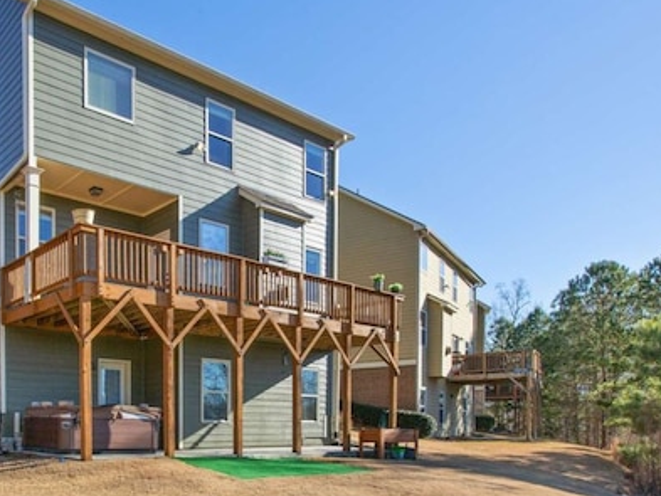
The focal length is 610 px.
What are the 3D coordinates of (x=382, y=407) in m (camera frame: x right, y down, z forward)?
(1.99, 6.21, 23.57)

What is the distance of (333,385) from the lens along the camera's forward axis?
16.8 metres

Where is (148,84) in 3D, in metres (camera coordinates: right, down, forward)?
(-3.98, -3.57, 13.14)

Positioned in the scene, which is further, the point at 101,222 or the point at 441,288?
the point at 441,288

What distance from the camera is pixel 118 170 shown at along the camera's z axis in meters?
12.2

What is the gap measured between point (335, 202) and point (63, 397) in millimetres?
9355

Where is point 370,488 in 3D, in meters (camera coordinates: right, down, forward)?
(0.60, 3.59, 8.96)

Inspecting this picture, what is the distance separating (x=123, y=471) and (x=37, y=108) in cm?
702

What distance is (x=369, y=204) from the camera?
26.3m

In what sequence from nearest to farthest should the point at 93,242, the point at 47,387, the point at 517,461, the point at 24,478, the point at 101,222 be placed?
the point at 24,478 < the point at 93,242 < the point at 47,387 < the point at 101,222 < the point at 517,461

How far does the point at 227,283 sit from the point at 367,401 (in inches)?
593

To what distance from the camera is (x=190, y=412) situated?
1318 cm

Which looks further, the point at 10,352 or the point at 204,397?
the point at 204,397

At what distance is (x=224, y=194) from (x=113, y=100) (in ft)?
11.2

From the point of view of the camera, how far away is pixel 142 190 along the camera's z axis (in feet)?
42.3

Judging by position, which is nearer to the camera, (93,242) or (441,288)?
(93,242)

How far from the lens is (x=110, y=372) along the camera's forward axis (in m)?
12.8

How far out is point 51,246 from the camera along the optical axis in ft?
32.3

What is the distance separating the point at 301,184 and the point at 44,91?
7305mm

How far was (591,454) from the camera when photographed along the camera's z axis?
72.8 feet

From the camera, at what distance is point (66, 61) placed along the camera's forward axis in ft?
38.0

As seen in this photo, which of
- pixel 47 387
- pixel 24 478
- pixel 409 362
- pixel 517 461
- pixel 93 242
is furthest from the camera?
pixel 409 362

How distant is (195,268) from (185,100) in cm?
469
